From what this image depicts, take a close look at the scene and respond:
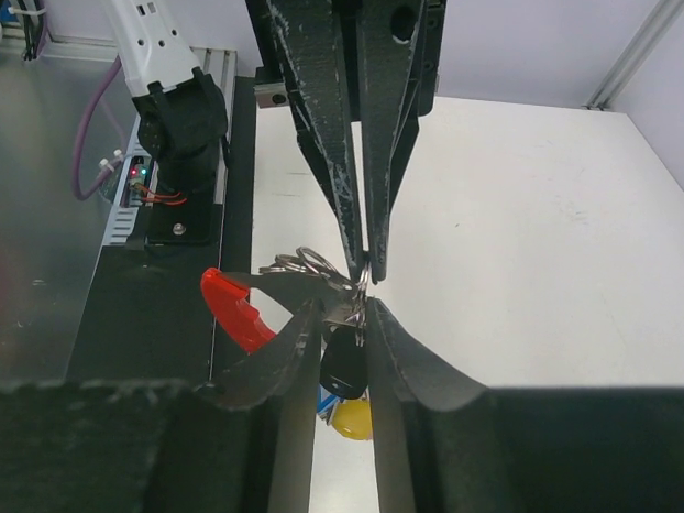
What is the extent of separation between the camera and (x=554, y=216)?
0.620 meters

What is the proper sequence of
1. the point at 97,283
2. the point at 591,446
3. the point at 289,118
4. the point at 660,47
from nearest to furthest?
the point at 591,446 < the point at 97,283 < the point at 289,118 < the point at 660,47

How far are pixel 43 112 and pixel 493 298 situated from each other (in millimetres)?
641

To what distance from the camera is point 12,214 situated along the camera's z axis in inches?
18.96

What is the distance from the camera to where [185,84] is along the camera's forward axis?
1.389ft

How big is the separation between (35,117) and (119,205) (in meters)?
0.201

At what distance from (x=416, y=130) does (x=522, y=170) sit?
54.9cm

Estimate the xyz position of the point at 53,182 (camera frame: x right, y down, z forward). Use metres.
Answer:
(-0.348, -0.089, 0.517)

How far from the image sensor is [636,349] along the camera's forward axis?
0.504m

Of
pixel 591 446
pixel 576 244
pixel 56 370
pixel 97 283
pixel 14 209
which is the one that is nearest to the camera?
pixel 591 446

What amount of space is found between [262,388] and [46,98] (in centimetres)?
70.0

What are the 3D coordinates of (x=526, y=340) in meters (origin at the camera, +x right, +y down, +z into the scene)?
(0.212, 0.097, 0.489)

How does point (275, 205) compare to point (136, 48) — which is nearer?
point (136, 48)

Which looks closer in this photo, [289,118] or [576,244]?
[576,244]

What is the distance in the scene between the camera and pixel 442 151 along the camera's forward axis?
2.191 feet

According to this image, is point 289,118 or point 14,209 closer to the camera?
point 14,209

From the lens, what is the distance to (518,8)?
71.3 cm

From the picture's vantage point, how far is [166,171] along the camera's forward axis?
50.3 cm

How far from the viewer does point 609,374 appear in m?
0.479

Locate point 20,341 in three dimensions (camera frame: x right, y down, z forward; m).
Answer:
(-0.302, 0.080, 0.401)

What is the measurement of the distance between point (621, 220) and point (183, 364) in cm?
63.8

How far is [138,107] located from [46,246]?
0.604 ft

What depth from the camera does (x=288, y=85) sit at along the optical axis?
169 mm
